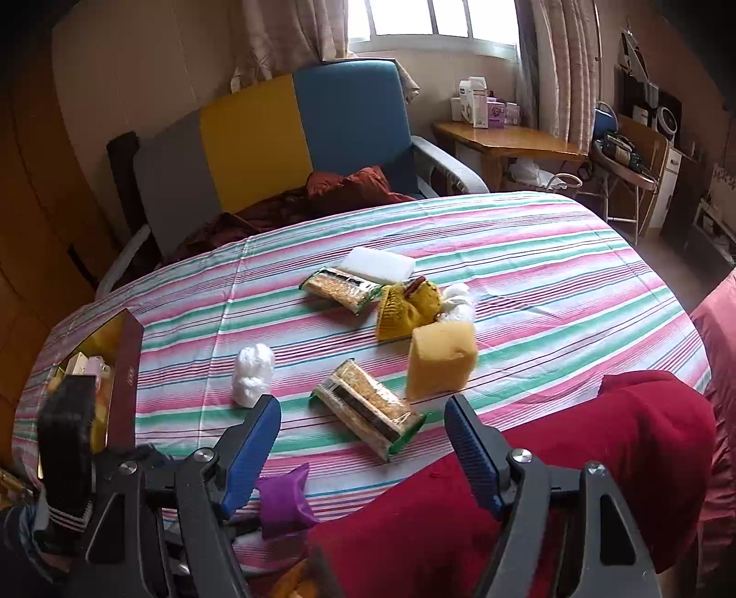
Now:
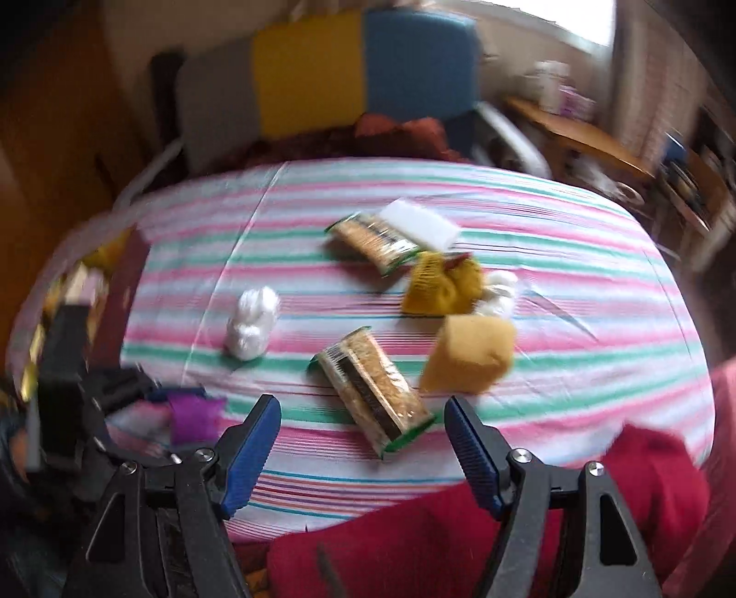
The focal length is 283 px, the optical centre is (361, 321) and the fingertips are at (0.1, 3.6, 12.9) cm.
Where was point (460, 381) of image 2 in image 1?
[438, 381]
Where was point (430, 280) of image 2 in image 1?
[395, 308]
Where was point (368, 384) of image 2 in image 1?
[362, 402]
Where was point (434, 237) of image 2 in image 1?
[393, 273]
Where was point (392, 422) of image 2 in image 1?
[389, 427]
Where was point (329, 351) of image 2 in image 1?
[324, 384]
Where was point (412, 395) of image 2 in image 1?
[402, 404]
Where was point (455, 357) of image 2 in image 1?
[425, 360]
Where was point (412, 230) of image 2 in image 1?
[373, 272]
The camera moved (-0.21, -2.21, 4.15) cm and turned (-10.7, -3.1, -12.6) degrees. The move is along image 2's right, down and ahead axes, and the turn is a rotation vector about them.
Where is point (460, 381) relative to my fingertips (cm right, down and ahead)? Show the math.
In image 1: (438, 381)
Lens distortion: small
Without the rotation = (438, 381) rotated by (10.7, 3.1, 12.6) degrees = (443, 345)
Shift in y = 345 − 381 = -36 px
Pixels from centre = 345 − 321 = 24 px
Depth = (focal length × move down − pixels from centre × move ahead) / shift = (283 × (-2.21) − 24 × 4.15) / (-36) = (-625.43 − 99.6) / (-36) = -725.03 / (-36) = 20.1 cm
Right of the camera ≈ 7.4 cm
Down from the camera ≈ 4.6 cm
Offset = (right, down, depth) − fingertips = (7.4, 4.6, 20.1) − (0.1, 3.6, 12.9) = (7.3, 1.0, 7.2) cm
Between the fingers? no
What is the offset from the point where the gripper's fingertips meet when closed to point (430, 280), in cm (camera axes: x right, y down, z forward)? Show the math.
In image 1: (395, 308)
Lens distortion: small
Without the rotation = (395, 308) rotated by (10.7, 3.1, 12.6) degrees = (420, 264)
Shift in y = 264 − 280 = -16 px
Pixels from centre = 264 − 321 = -57 px
Depth = (focal length × move down − pixels from centre × move ahead) / shift = (283 × (-2.21) − (-57) × 4.15) / (-16) = (-625.43 − (-236.55)) / (-16) = -388.88 / (-16) = 24.3 cm
Right of the camera = (x − centre x) × depth / focal length = (430 − 361) × 24.3 / 283 = 5.9 cm
Down from the camera = (y − centre y) × depth / focal length = (280 − 321) × 24.3 / 283 = -3.5 cm
Offset = (right, down, depth) − fingertips = (5.9, -3.5, 24.3) − (0.1, 3.6, 12.9) = (5.8, -7.1, 11.4) cm
Between the fingers? no
